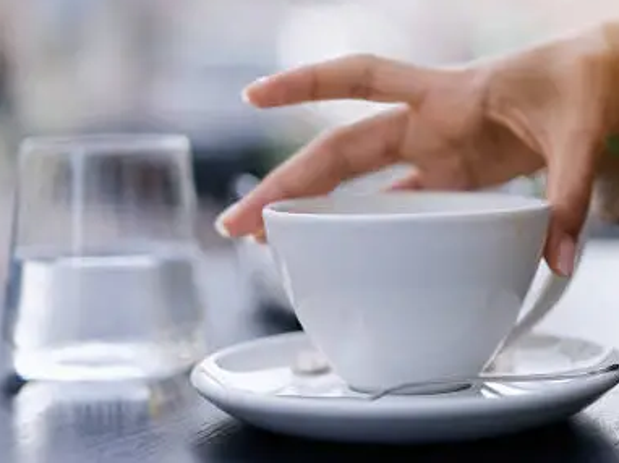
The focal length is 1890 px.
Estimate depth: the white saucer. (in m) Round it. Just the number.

0.56

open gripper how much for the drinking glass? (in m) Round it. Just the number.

0.07

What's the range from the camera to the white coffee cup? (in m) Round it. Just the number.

0.59

